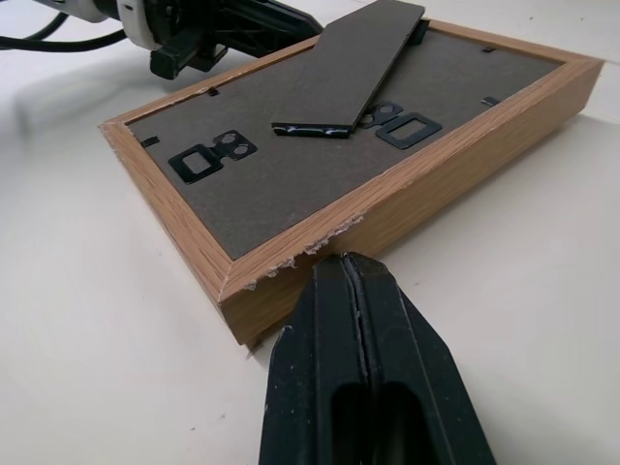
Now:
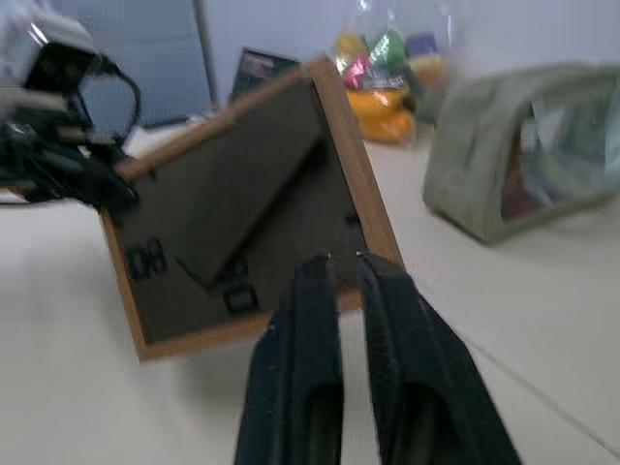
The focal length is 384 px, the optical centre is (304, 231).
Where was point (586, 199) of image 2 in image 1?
out of view
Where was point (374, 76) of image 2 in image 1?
out of view
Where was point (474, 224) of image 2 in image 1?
out of view
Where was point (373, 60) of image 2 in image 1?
out of view
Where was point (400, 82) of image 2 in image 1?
out of view
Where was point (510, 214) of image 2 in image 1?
out of view
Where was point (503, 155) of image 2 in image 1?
out of view
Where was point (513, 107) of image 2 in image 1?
out of view
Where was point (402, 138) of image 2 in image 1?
out of view
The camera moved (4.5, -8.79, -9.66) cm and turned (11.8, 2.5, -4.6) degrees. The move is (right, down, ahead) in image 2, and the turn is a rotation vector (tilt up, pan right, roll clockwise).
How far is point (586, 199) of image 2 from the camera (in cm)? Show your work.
In image 1: out of view, so can't triangulate
Depth by eye ≈ 45.7 cm
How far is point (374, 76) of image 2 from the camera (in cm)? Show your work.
In image 1: out of view, so can't triangulate
Depth by eye ≈ 64.8 cm
